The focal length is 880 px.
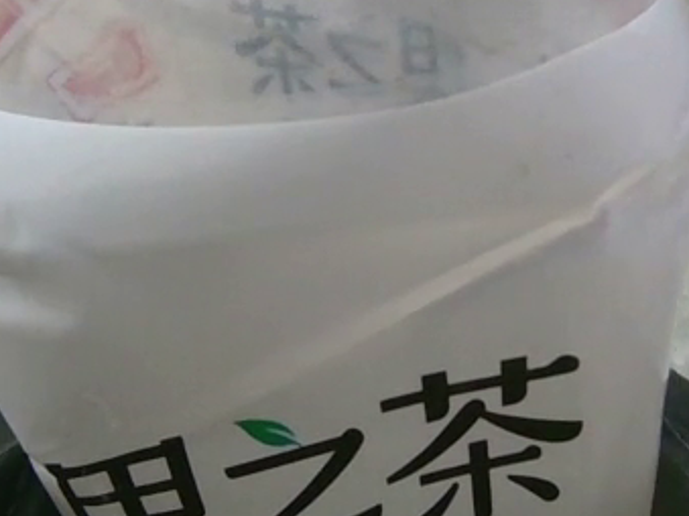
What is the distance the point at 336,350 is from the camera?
0.068 metres

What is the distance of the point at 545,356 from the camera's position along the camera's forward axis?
0.230ft

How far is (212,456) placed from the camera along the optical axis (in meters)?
0.075

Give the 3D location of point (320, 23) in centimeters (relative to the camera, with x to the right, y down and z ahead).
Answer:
(-0.2, -1.7, 6.4)

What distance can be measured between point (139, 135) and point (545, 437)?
4.1cm

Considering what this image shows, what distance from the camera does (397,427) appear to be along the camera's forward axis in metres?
0.073

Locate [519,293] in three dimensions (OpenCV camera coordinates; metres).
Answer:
(0.013, 0.003, 0.067)

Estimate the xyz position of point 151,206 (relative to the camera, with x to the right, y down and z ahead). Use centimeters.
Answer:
(-1.4, -0.4, 6.4)

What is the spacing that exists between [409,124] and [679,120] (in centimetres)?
2.3

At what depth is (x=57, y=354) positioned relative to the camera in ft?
0.233

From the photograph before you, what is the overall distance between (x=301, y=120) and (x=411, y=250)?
12 millimetres

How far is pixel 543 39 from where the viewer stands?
0.212 ft

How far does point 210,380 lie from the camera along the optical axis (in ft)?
0.231

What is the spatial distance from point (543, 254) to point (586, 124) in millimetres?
10

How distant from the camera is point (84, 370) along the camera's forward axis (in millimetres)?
71

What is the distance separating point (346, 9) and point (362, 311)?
23 mm

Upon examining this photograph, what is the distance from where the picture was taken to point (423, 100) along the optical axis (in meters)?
0.063

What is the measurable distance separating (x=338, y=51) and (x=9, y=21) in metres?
0.027
